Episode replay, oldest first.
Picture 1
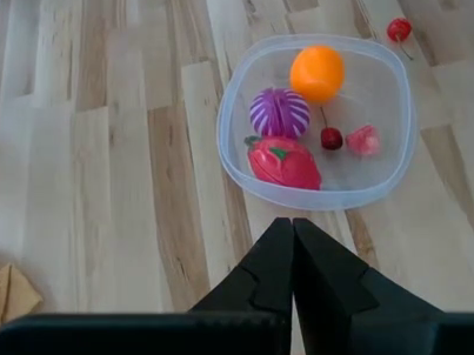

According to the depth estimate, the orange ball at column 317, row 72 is 35.9 cm from the camera.
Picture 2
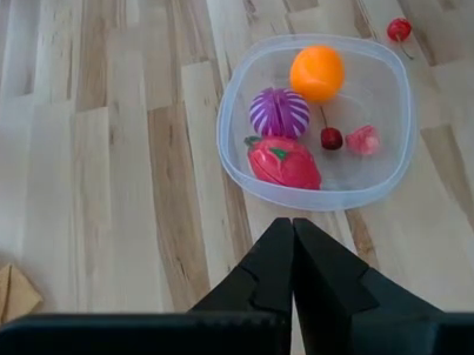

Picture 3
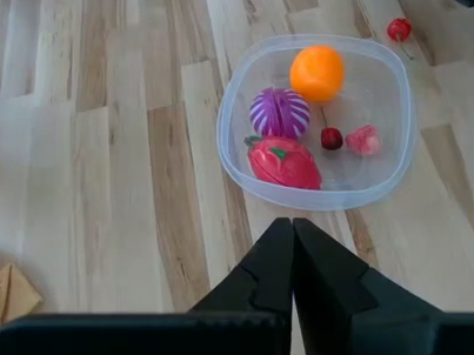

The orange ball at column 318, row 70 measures 5.2 cm across.
